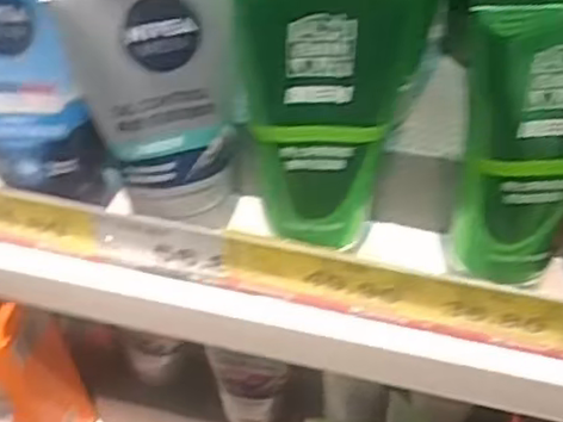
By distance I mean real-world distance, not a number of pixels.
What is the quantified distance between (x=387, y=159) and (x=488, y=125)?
7.4 centimetres

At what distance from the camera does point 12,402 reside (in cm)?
52.0

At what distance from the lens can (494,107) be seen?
283mm

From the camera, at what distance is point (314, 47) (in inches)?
11.06

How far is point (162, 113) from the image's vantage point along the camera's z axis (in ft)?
1.036

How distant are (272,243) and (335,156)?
0.048 metres

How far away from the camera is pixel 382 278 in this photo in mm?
326

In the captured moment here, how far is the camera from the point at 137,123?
315 millimetres

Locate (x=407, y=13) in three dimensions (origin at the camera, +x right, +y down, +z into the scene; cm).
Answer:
(4.3, -6.7, 27.7)

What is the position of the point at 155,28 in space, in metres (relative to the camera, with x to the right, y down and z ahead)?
(-0.047, -0.067, 0.297)

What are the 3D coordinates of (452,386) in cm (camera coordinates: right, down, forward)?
(8.6, 8.9, 39.5)

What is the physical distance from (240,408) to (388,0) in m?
0.363

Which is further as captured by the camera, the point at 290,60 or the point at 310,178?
the point at 310,178

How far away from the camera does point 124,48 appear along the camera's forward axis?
29.7 cm

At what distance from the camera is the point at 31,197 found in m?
0.347

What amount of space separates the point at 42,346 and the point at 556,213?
0.348 metres

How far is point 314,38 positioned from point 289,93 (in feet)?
0.072

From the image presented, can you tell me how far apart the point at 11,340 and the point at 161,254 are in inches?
6.75

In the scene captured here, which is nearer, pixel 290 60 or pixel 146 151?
pixel 290 60

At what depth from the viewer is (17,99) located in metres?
0.318
